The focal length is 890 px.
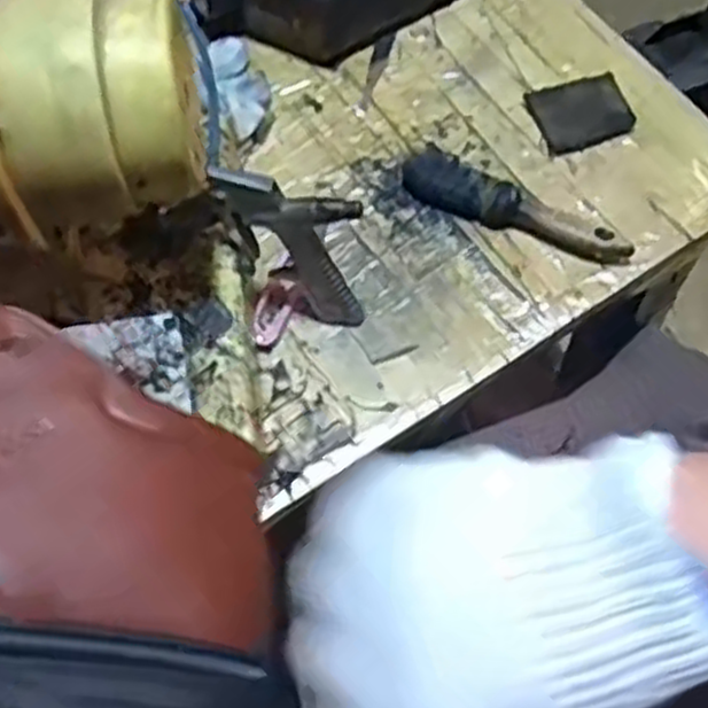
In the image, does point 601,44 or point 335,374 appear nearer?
point 335,374

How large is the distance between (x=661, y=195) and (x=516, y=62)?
0.139 meters

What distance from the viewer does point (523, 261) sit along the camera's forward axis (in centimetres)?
55.3

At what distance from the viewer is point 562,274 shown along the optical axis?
0.546 m

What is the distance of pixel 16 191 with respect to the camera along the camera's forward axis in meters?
0.379

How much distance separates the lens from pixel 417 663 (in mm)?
244

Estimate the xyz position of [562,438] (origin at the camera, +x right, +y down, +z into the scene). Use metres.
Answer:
(0.121, 0.049, 0.511)

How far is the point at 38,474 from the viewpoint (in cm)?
29.6

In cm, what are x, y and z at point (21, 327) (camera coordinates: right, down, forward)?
(-12.1, -0.9, 32.6)

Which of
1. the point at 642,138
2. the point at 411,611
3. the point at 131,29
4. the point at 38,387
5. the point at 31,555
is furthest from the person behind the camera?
the point at 642,138

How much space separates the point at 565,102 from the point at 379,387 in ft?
0.772

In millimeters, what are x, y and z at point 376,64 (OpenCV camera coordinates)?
(16, -199, 630)

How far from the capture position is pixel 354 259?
560 mm

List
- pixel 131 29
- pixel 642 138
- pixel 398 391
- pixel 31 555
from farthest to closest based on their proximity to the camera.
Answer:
pixel 642 138 → pixel 398 391 → pixel 131 29 → pixel 31 555

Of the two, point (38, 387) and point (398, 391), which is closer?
point (38, 387)

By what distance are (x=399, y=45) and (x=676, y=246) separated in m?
0.240

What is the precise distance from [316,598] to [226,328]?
0.237 meters

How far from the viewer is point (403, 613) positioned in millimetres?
250

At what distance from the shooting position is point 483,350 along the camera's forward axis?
52.5cm

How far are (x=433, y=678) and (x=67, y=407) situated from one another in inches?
6.21

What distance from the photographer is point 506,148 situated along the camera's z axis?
23.22 inches

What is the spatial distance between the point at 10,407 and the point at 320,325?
0.845 ft

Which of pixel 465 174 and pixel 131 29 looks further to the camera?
pixel 465 174
